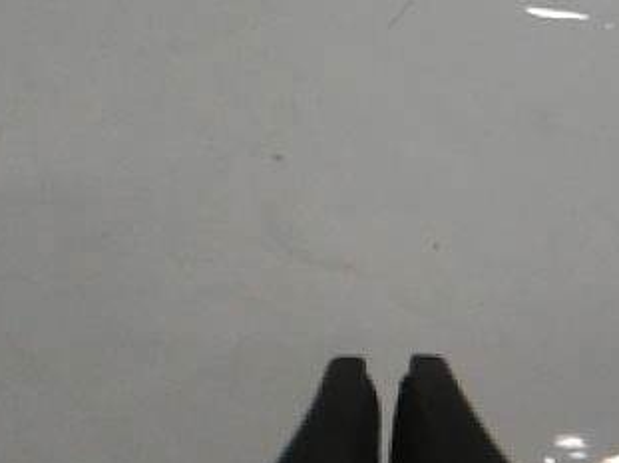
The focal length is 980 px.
The surface at [283, 231] is at a depth of 165 millimeters.
distance from the surface at [365, 122] to the surface at [283, 231] is roughly 23 millimeters
Going straight from the surface at [544, 430] to the surface at [40, 424] covers 80 millimeters.
